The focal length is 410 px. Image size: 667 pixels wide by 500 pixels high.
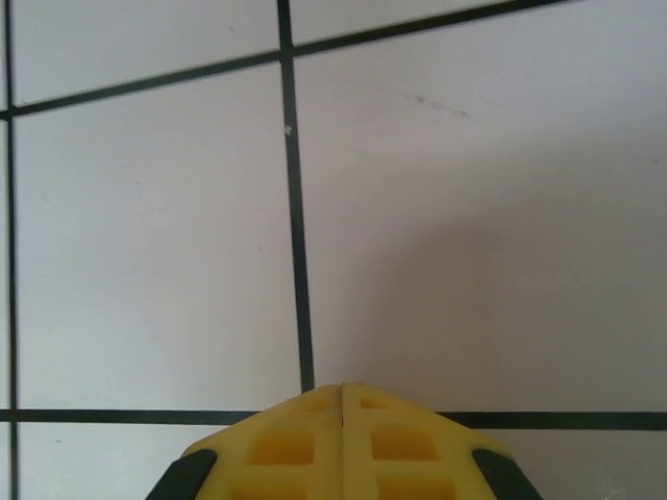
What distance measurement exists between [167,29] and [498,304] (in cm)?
12.4

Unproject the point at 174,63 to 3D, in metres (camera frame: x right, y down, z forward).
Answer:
(-0.048, -0.058, 0.123)

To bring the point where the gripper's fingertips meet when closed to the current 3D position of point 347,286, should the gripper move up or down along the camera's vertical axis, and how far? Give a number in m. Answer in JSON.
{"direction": "up", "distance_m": 0.026}

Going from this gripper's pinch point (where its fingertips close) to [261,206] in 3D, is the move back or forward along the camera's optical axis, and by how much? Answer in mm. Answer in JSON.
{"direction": "forward", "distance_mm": 21}

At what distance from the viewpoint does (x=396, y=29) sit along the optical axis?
0.11 metres

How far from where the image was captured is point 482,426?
0.10m

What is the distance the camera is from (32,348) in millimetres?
131

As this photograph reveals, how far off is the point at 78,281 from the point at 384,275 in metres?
0.10

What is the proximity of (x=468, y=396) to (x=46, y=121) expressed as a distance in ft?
0.50

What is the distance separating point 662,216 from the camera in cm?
9.1

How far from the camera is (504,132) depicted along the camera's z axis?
100 millimetres

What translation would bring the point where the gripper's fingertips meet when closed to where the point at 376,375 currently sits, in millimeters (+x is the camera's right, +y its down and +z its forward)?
(9, -4, 11)

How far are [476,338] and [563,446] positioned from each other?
30mm

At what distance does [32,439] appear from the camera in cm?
12.9

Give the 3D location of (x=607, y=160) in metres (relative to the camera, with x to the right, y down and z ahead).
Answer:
(0.063, -0.022, 0.094)

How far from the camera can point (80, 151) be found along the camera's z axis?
130 mm

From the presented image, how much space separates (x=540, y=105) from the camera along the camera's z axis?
98 mm

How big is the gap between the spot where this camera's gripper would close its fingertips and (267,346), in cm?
2.8

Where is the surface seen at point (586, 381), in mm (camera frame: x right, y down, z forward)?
(58, 29, 93)

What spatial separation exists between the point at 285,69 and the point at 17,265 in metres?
0.11

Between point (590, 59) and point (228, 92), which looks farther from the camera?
point (228, 92)

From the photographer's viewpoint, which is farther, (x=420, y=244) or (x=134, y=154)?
(x=134, y=154)

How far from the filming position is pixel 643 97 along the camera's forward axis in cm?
9.3

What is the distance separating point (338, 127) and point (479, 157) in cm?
3.7

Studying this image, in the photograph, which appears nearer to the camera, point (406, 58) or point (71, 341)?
point (406, 58)
